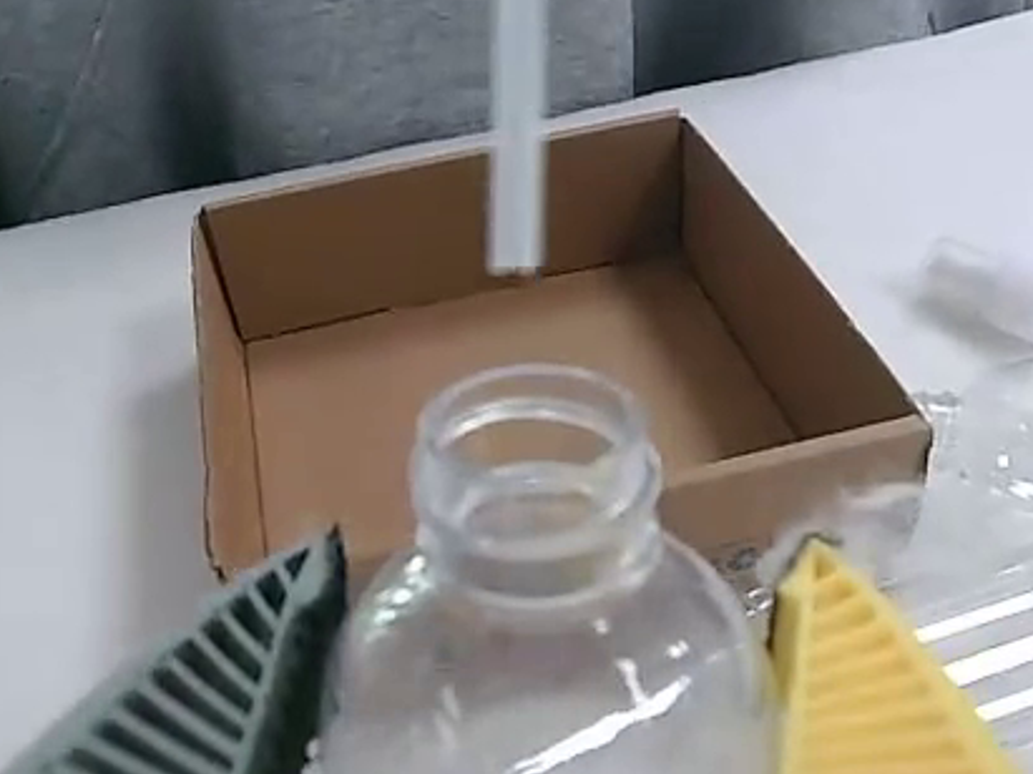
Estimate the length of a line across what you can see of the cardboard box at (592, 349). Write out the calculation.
Real span ≈ 18.9 cm
Edges: (198, 369), (861, 337)
Span in pixels = √((861 − 198)² + (369 − 337)²) = 664 px
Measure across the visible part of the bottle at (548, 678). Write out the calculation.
Real span ≈ 4.4 cm
Edges: (330, 678), (767, 678)
Span in pixels = 767 − 330 = 437 px
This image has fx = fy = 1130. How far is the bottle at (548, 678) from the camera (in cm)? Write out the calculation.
Depth = focal length × real span / span in pixels = 1130 × 4.4 / 437 = 11.4 cm
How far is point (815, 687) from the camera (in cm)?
10.9
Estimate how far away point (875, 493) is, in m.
0.28
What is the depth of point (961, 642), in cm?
27.5
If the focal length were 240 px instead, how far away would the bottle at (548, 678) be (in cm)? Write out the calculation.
Depth = focal length × real span / span in pixels = 240 × 4.4 / 437 = 2.4 cm
